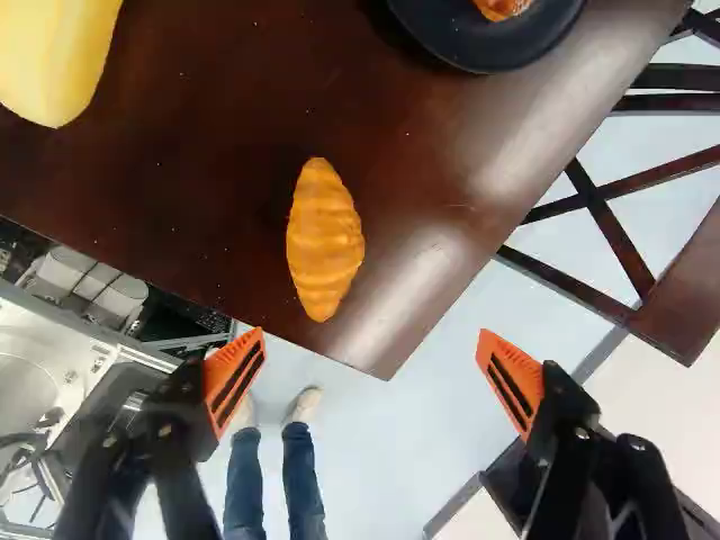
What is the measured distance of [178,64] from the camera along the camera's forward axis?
0.570 ft

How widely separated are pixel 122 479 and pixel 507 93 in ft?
1.245

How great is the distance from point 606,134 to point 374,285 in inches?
64.55

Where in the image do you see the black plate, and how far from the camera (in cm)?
(457, 43), 21.8 cm

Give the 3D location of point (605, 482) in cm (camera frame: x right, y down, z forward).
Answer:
(9.5, 8.2, 10.3)

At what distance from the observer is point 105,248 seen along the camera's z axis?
19.9 cm

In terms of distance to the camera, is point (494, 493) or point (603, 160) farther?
point (494, 493)

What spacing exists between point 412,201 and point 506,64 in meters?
0.140

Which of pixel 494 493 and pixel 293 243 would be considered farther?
pixel 494 493

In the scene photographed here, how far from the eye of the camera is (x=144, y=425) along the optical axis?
99mm

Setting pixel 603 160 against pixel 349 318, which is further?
pixel 603 160

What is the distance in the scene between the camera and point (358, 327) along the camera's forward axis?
1.009 ft

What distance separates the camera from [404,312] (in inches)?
12.62

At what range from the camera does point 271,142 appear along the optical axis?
20.9 centimetres

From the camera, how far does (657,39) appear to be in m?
0.288

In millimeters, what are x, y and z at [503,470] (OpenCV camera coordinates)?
(1146, 1648, 2267)

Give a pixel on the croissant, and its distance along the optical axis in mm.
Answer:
(325, 240), 211 mm

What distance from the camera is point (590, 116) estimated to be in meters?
0.299

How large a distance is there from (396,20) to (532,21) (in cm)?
12.9
